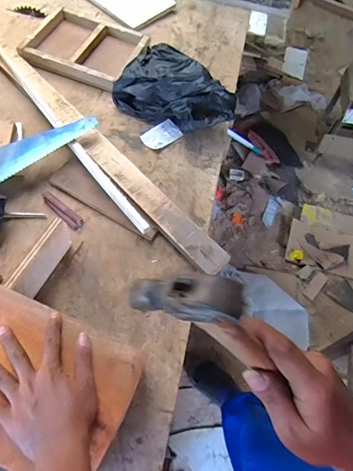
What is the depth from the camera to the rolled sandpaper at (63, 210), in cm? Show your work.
Edge pixels: (43, 193), (81, 227)
Actual size across the line of sight ≈ 10.3 cm
Size in the image = sqrt((81 - 43)^2 + (227 - 193)^2) = 51 px
Focal length ≈ 370 px
Depth = focal length * actual size / size in the image = 370 * 10.3 / 51 = 74.7 cm
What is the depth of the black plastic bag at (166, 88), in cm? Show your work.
Edge pixels: (129, 62), (229, 121)
Actual size across the line of sight ≈ 27.8 cm
Size in the image = sqrt((229 - 129)^2 + (121 - 62)^2) = 116 px
Depth = focal length * actual size / size in the image = 370 * 27.8 / 116 = 88.7 cm
